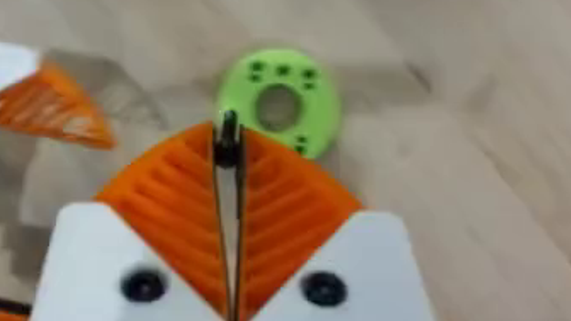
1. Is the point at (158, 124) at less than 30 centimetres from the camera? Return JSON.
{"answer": false}
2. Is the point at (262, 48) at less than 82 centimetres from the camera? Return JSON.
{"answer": true}
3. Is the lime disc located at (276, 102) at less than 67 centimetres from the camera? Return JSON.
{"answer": true}
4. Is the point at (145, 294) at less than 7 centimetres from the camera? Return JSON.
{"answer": false}
